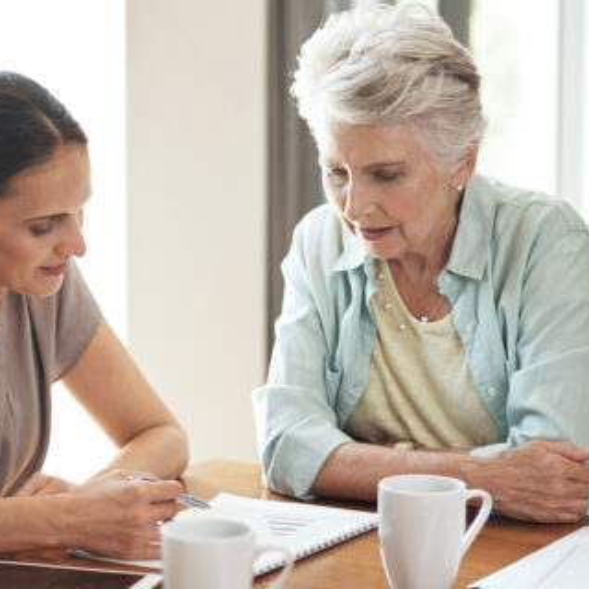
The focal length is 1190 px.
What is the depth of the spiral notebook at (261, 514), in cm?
129.5
